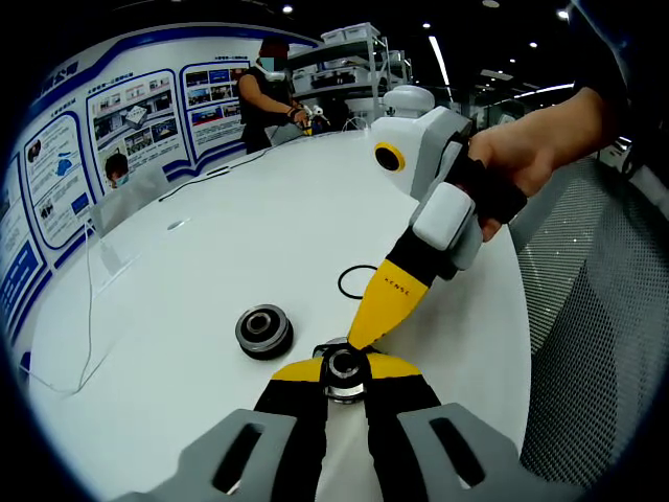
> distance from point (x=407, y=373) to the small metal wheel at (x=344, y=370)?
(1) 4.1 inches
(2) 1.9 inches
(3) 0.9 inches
2
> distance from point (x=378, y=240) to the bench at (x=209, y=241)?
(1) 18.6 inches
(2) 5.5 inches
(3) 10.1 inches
3
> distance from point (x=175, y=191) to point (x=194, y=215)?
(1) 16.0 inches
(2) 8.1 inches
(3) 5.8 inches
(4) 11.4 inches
1
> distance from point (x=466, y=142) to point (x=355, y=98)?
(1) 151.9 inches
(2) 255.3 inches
1
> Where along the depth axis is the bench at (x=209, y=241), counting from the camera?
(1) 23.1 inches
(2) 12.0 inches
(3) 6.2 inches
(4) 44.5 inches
2
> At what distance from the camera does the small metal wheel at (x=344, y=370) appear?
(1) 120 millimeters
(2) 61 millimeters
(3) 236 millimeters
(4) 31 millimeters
1
